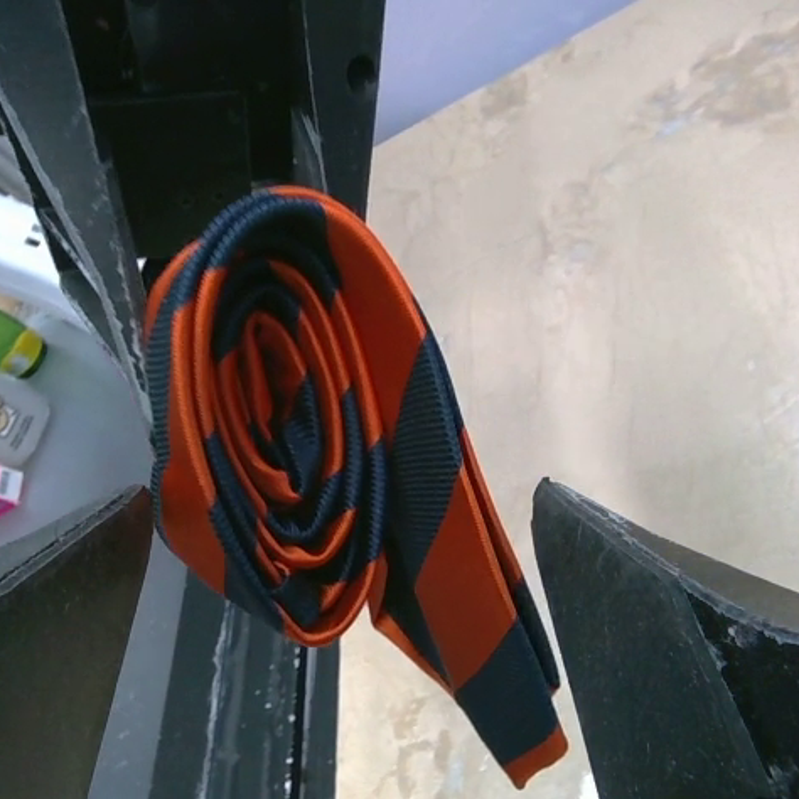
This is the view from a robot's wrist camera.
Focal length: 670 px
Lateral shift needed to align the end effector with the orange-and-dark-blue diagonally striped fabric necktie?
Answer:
My estimate is 0.004 m to the left.
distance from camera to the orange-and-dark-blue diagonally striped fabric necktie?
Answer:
0.138 m from the camera.
